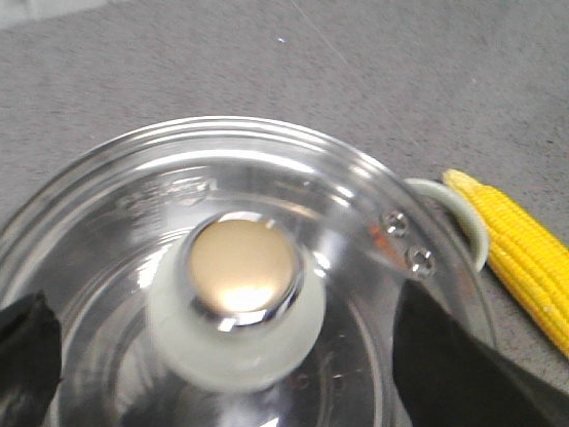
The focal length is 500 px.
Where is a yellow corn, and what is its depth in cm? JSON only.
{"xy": [529, 259], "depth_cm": 37.0}
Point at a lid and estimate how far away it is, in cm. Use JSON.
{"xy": [134, 423], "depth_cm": 26.9}
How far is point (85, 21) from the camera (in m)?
0.538
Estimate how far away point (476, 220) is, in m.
0.277
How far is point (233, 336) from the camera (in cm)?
18.1
